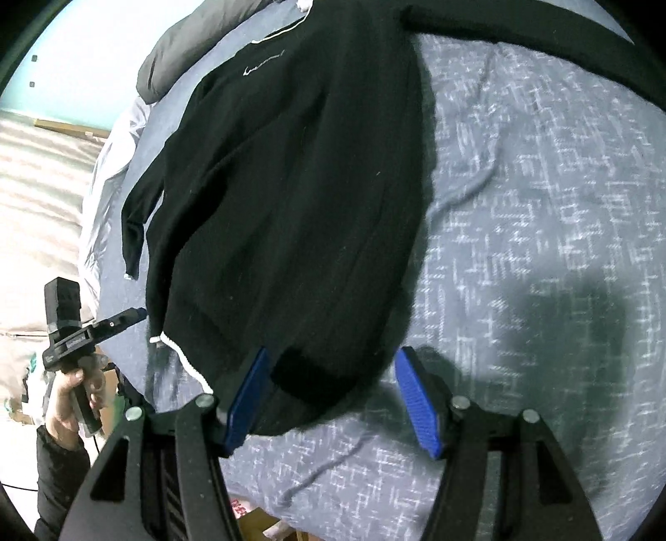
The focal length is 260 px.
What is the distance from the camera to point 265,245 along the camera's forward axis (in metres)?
0.171

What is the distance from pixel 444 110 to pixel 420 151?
40 mm

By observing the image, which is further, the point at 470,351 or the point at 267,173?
the point at 267,173

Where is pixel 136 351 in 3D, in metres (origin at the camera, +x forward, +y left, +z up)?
(0.372, 0.377, -0.126)

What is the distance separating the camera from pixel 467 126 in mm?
115

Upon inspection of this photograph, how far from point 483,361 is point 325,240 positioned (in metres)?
0.106

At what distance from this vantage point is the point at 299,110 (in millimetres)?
176

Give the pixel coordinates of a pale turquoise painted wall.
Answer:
(83,54)

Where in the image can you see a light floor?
(38, 200)

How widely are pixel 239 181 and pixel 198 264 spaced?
0.078m

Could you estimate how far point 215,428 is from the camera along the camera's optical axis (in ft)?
0.217

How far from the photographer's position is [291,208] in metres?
0.161

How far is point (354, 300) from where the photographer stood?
0.128 meters

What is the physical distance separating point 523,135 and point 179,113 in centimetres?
73.8

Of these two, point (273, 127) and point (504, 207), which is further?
point (273, 127)

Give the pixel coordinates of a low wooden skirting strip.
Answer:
(71, 127)

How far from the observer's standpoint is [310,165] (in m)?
0.155

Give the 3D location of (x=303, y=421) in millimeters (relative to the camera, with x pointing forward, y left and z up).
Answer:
(141, 18, -84)

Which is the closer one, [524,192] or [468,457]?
[468,457]

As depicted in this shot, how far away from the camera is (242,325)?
6.77 inches
